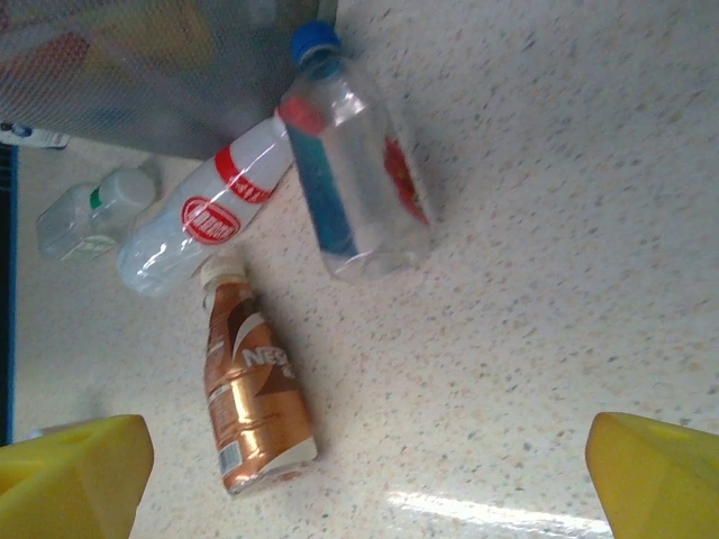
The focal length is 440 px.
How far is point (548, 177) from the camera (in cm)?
21.6
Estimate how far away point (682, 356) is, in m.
0.180
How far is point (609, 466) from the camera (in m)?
0.086
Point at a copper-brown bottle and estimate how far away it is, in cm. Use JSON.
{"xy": [253, 393], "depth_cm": 26.5}
